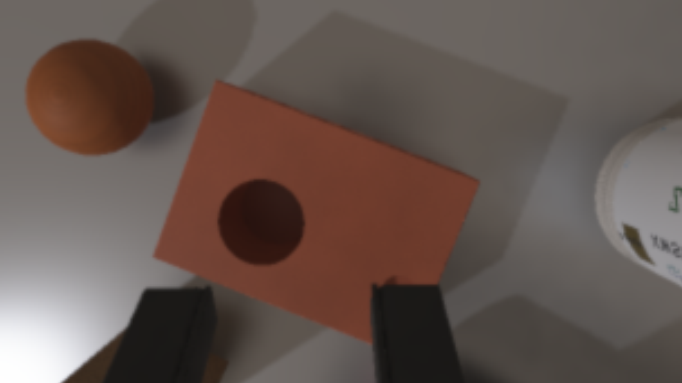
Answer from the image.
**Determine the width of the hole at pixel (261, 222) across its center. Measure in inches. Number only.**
1.2

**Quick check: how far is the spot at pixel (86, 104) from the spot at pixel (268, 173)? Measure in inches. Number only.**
2.5

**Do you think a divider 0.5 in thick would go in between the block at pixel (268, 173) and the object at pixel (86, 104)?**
Yes.

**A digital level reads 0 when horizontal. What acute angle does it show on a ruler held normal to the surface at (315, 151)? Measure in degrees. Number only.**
90

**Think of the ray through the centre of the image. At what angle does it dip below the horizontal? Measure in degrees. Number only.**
82

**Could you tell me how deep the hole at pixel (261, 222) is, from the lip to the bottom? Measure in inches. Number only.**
1.3

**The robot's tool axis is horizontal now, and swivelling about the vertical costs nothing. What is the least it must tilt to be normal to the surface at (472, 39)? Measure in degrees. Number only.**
90

